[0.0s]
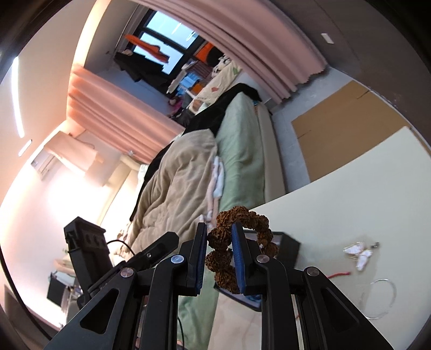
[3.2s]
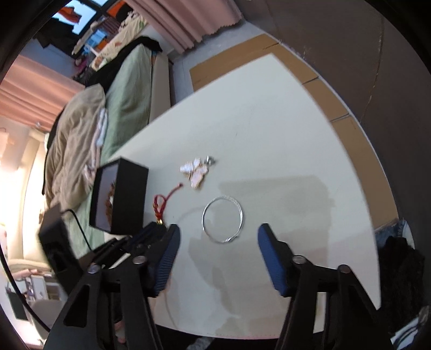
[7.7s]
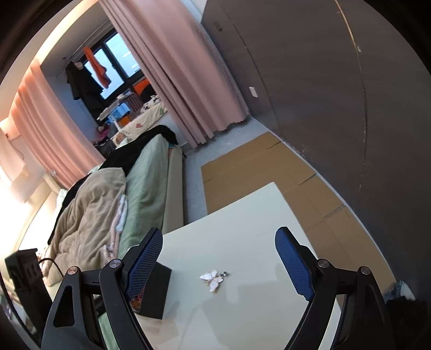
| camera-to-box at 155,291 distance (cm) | 24.5 |
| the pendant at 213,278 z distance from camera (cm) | 25.1 |
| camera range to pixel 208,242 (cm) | 31.5 |
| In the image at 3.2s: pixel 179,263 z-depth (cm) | 19.3 |
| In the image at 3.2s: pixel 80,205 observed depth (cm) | 42.0 |
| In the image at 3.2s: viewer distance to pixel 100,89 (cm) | 54.1 |
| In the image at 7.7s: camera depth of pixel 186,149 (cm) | 178.4 |
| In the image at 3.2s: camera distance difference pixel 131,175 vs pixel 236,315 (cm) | 9.2 |
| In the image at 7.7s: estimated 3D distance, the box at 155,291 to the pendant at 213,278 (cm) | 11.5 |
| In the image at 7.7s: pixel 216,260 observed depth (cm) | 27.8 |
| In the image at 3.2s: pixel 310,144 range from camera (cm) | 14.6 |
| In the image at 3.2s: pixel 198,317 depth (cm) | 16.1 |
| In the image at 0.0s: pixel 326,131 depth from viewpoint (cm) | 81.9 |
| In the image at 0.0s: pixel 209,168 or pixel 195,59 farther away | pixel 195,59 |
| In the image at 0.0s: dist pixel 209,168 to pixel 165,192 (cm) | 31.1 |
